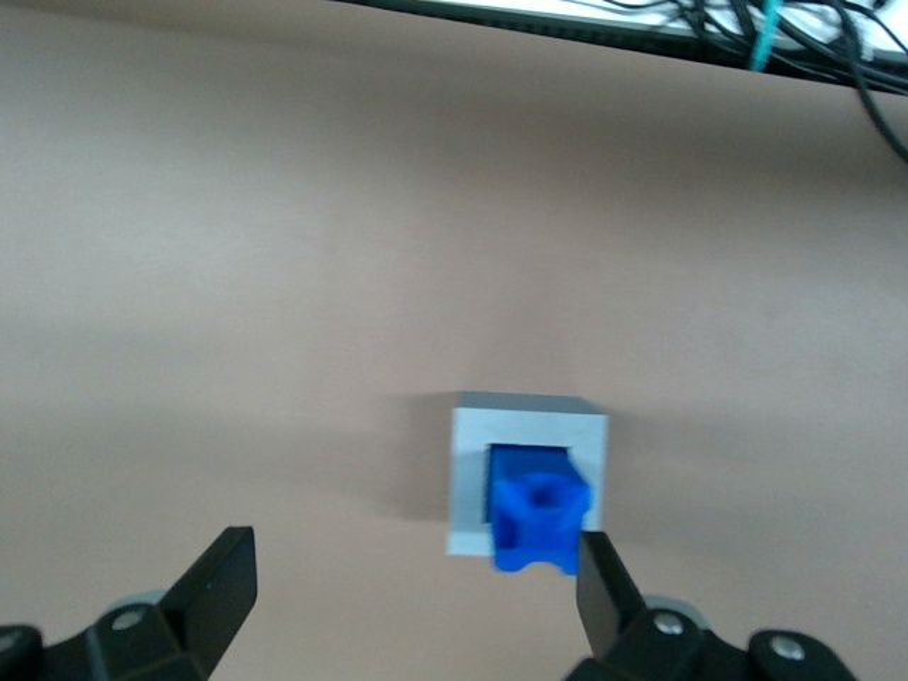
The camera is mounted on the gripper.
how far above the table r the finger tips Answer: 24.8 centimetres
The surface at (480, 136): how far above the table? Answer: 0.0 centimetres
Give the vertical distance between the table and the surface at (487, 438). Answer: 8.1 centimetres
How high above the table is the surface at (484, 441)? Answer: 8.1 centimetres
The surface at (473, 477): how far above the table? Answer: 8.2 centimetres
